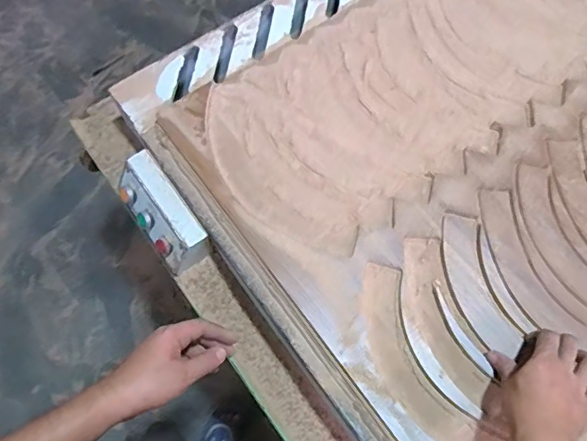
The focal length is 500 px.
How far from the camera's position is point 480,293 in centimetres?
69.0

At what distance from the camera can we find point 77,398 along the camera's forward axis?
0.508 meters

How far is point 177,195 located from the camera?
0.793 meters

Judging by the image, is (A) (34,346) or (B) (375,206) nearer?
(B) (375,206)

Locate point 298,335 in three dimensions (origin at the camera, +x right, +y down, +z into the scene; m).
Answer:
(0.008, 0.163, 0.694)

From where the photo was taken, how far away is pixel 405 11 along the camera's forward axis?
0.899 metres

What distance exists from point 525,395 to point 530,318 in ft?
0.508

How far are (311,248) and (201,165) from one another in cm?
22.2

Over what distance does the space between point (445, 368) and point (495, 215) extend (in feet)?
0.787

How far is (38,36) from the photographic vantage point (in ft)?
6.751

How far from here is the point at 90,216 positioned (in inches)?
67.70

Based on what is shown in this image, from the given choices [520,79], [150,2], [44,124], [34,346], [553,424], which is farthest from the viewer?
[150,2]

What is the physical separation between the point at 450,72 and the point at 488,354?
47.0cm

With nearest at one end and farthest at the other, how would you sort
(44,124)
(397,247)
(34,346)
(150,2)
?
1. (397,247)
2. (34,346)
3. (44,124)
4. (150,2)

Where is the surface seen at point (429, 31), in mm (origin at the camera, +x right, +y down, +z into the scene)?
(233, -323, 874)

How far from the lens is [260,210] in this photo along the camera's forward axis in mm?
756

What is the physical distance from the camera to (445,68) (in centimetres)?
84.7

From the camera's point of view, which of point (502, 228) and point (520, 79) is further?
point (520, 79)

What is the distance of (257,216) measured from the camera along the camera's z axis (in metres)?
0.745

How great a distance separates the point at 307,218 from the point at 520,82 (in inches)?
16.74

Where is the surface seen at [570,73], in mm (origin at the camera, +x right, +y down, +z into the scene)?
(457, -240, 828)

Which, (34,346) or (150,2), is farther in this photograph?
(150,2)

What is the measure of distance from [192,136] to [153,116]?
0.093 meters
